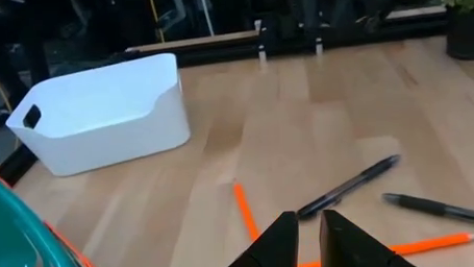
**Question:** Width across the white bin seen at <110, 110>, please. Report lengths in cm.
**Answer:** 19 cm

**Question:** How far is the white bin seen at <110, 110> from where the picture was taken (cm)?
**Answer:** 50 cm

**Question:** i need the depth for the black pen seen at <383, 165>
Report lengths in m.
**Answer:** 0.35 m

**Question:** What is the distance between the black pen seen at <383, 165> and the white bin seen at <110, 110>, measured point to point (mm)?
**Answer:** 401 mm

